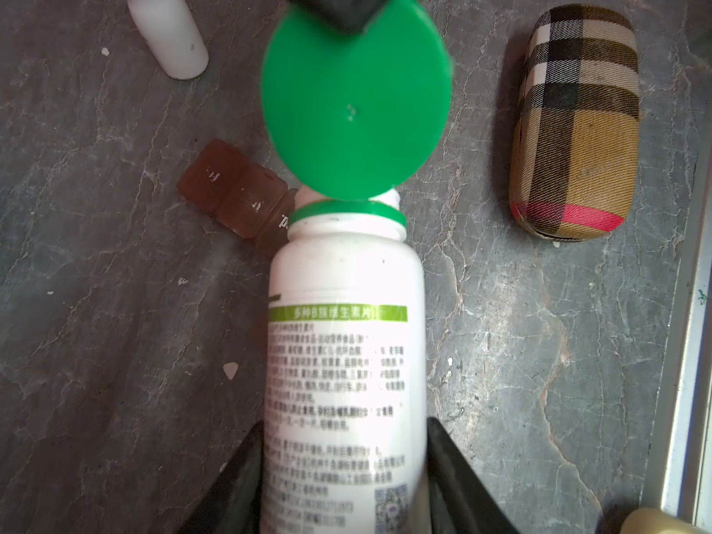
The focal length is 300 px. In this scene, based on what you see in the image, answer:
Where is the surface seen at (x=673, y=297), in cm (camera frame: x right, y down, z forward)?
(19.8, 1.8, 19.6)

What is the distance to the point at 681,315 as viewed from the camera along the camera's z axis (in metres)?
0.19

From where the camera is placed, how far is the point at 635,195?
0.21 m

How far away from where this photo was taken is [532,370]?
18.2cm

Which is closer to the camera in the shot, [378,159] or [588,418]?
[378,159]

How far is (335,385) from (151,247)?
17.4 cm

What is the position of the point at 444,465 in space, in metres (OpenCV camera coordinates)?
(0.022, 0.046, 0.076)

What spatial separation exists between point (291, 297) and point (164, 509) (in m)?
0.16

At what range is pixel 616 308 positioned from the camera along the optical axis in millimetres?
193

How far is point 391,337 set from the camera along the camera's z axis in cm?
7.7

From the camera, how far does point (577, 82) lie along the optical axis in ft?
0.61

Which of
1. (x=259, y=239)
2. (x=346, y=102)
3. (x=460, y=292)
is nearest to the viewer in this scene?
(x=346, y=102)

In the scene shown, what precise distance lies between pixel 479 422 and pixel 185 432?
165 millimetres

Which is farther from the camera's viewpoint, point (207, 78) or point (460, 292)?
point (207, 78)

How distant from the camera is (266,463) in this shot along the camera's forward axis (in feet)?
0.25

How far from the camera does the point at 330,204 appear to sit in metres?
0.08

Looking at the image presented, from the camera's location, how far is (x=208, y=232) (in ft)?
0.63

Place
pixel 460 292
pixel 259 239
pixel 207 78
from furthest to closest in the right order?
pixel 207 78, pixel 460 292, pixel 259 239

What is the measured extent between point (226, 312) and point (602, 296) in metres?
0.23

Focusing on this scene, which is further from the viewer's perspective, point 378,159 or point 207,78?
point 207,78

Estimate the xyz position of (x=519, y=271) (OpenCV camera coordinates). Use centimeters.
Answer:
(10.3, 0.3, 19.5)

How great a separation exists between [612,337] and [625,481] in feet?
0.24

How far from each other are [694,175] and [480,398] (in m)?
0.21
